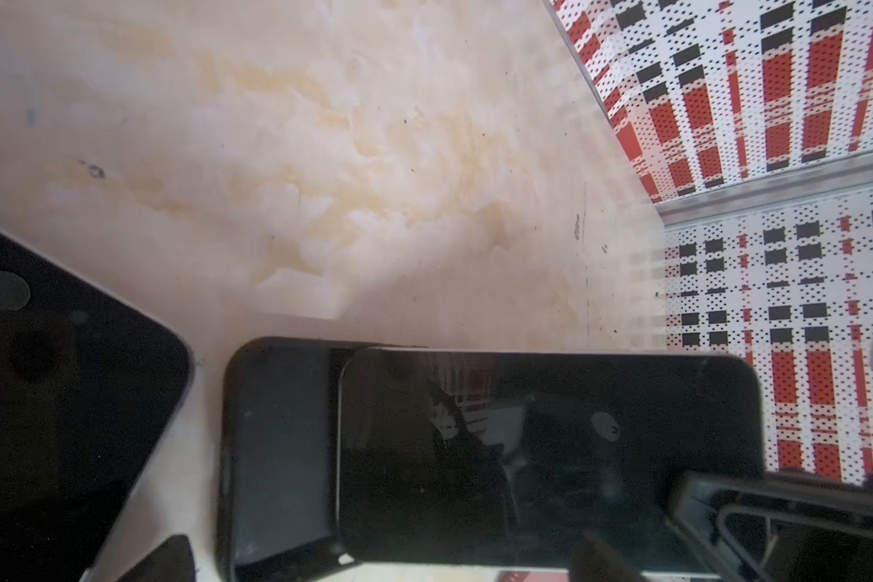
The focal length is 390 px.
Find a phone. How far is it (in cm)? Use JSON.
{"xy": [500, 452], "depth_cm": 13.2}
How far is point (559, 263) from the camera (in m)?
0.30
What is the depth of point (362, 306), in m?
0.16
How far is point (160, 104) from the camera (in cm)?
10.7
